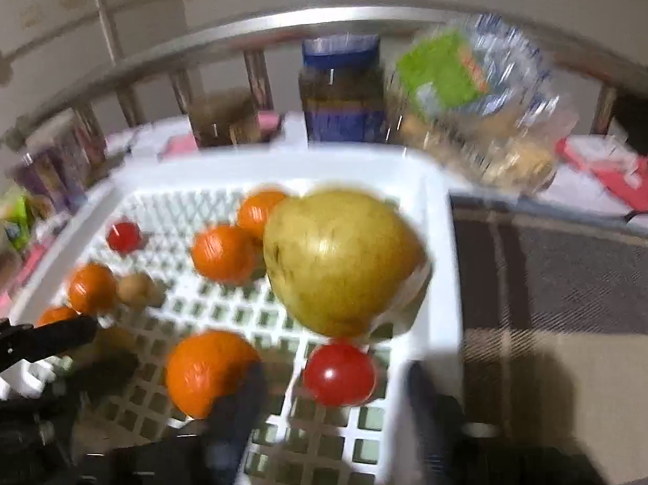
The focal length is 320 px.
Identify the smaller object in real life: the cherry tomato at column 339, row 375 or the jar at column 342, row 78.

cherry tomato

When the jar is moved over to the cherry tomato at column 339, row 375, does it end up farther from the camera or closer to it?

closer

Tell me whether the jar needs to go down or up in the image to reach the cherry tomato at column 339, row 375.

down

